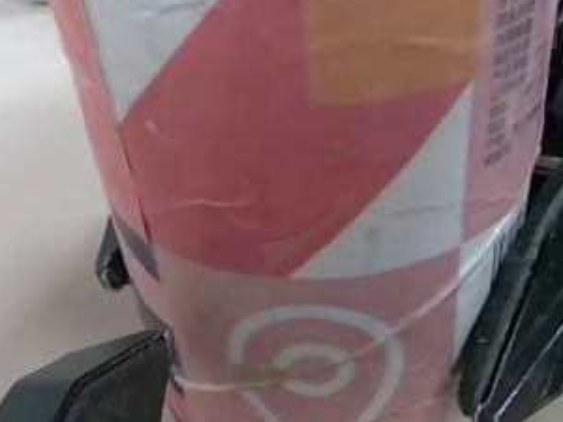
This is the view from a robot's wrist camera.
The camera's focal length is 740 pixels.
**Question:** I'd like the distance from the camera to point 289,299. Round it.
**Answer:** 9 centimetres or so.

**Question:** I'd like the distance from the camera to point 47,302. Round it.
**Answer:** 18 centimetres or so.

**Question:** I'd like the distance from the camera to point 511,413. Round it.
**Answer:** 10 centimetres or so.

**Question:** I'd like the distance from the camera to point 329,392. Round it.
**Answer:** 10 centimetres or so.

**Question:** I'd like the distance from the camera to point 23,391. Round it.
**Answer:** 8 centimetres or so.

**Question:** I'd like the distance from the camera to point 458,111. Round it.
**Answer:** 8 centimetres or so.

